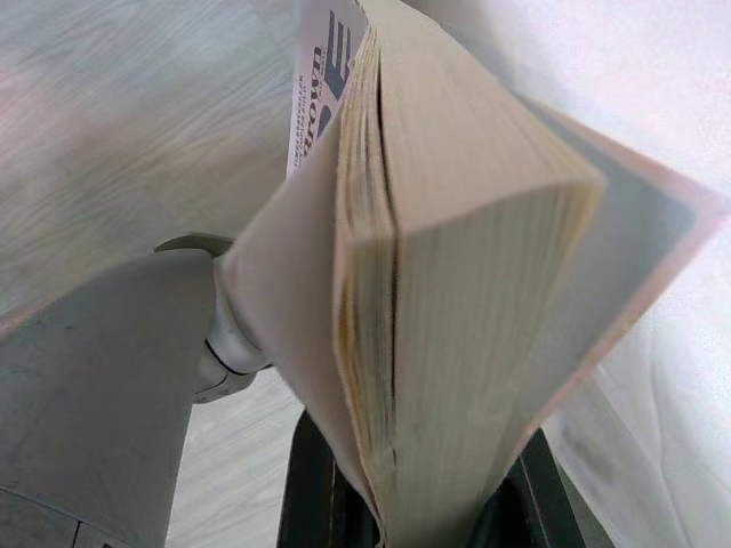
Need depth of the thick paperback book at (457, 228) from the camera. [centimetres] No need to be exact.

6 centimetres.

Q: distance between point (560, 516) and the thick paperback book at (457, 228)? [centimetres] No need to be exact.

4 centimetres.

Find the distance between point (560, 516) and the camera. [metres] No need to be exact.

0.06 metres.

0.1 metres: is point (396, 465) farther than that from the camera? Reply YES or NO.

NO.

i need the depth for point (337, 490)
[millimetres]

63 millimetres.

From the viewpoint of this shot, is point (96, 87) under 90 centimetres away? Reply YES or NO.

YES.

